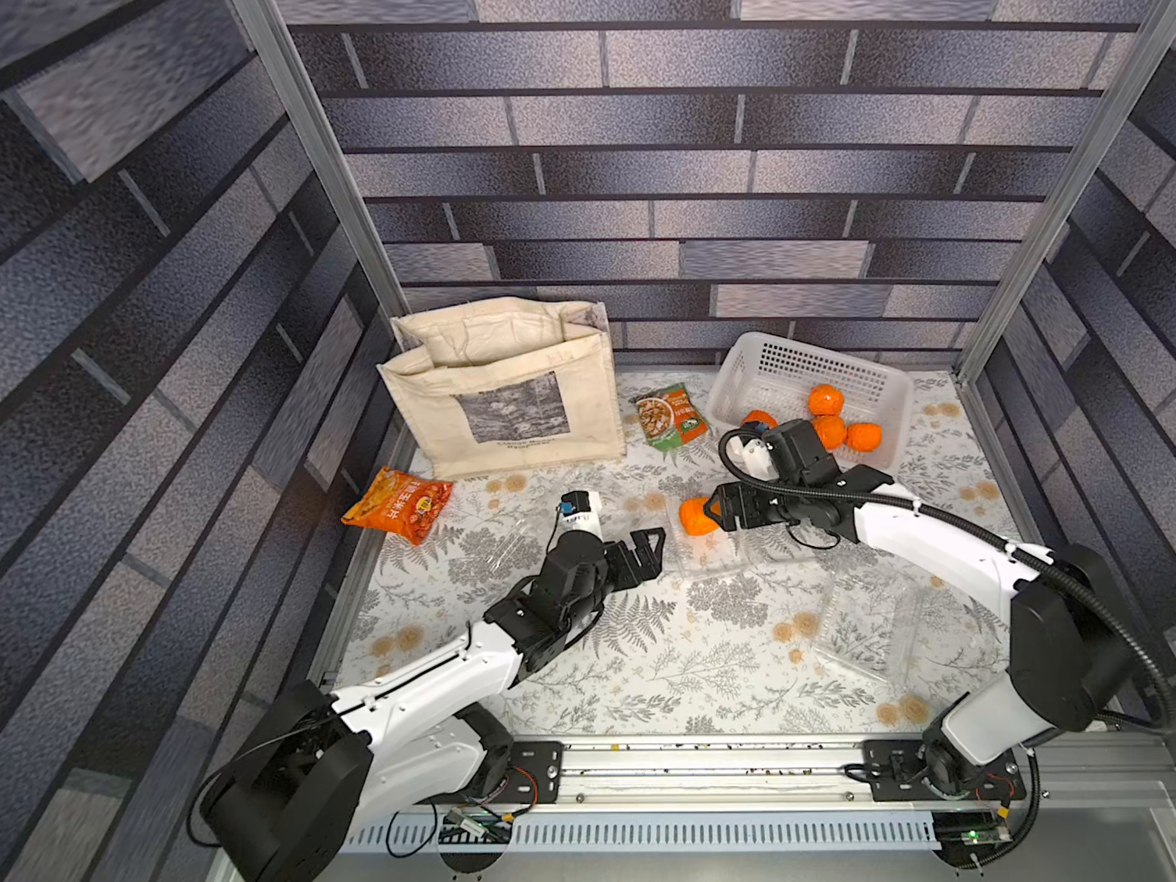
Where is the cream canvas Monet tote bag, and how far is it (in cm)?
(486, 385), 86.9 cm
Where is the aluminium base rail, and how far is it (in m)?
(720, 794), 0.749 m
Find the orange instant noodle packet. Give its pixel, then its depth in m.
(406, 505), 0.974 m
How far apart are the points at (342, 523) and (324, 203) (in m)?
0.531
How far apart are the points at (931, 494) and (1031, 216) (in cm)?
52.2
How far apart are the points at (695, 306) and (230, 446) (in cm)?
80.0
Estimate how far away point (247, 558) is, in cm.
74.8
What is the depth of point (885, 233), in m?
1.041
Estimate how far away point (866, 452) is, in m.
1.070
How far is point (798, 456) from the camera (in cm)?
68.1
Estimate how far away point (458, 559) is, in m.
0.958
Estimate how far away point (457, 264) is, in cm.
107.6
